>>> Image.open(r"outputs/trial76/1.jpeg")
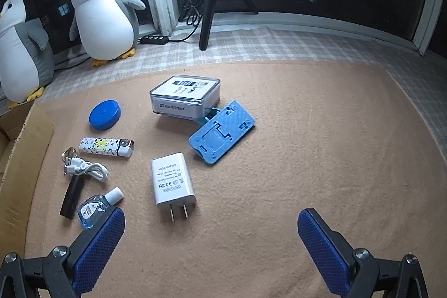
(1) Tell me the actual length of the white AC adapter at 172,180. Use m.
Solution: I'd say 0.051 meters.
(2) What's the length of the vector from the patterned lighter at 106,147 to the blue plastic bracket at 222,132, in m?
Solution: Roughly 0.138 meters in a straight line.
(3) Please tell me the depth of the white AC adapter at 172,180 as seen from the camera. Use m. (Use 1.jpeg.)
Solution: It's 0.183 meters away.
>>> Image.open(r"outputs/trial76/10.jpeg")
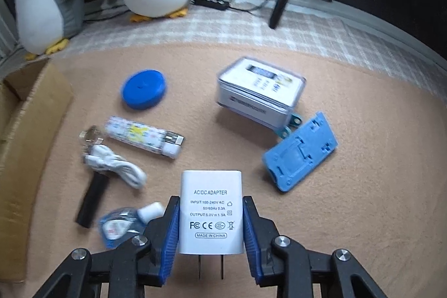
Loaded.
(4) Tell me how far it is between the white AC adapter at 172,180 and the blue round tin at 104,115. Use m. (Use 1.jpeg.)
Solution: Roughly 0.153 meters.
